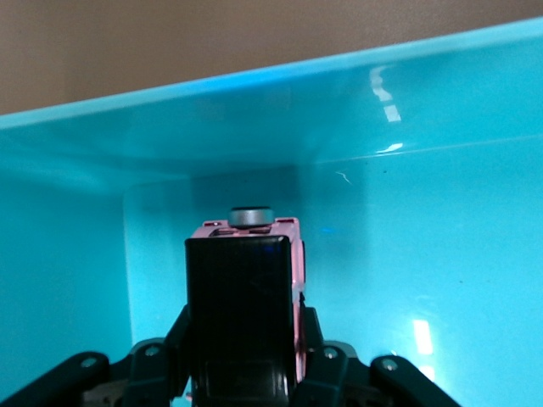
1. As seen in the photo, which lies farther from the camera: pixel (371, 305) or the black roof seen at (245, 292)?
pixel (371, 305)
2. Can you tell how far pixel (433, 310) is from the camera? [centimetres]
17 centimeters
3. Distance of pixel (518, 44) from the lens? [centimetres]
8 centimeters
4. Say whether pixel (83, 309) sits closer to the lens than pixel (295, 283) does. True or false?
false
